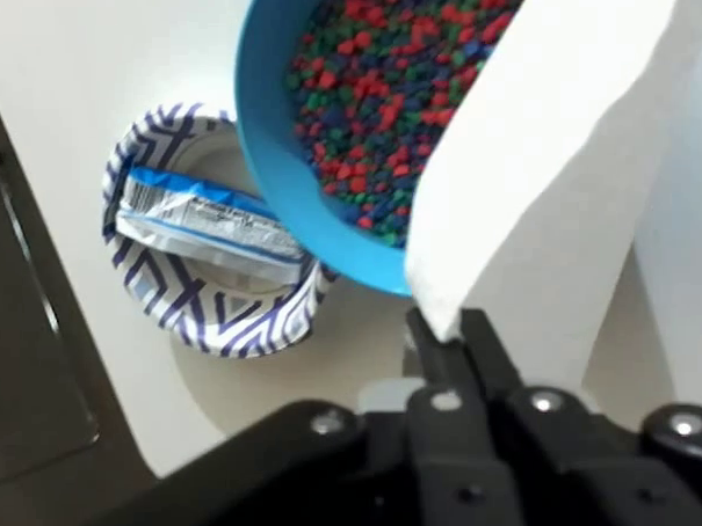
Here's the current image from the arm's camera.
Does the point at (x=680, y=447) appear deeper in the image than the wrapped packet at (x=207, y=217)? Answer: No.
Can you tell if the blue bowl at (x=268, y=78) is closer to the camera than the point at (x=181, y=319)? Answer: Yes.
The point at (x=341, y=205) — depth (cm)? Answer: About 41.5 cm.
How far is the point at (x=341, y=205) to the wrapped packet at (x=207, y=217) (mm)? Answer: About 82 mm.
